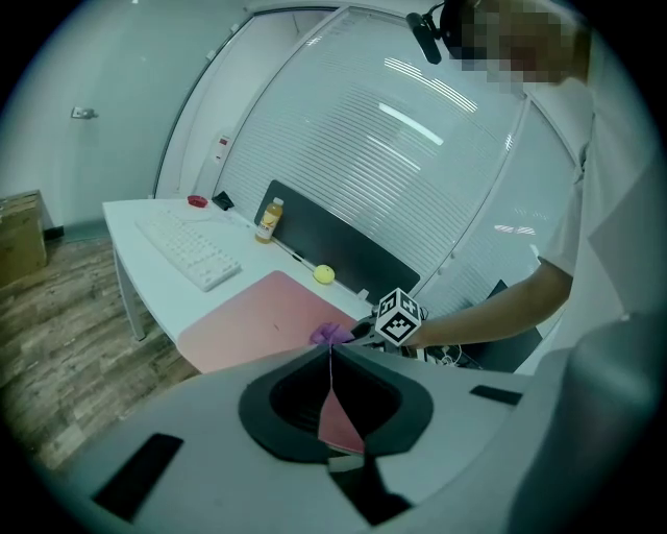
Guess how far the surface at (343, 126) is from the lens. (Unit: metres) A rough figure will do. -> 0.56 m
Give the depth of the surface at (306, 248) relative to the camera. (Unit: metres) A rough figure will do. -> 0.71 m
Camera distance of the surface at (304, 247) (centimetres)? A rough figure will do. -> 71 cm
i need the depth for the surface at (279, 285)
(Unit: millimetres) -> 484 mm
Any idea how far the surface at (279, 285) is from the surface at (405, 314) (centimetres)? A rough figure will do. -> 37 cm
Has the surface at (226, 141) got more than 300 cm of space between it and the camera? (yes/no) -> no
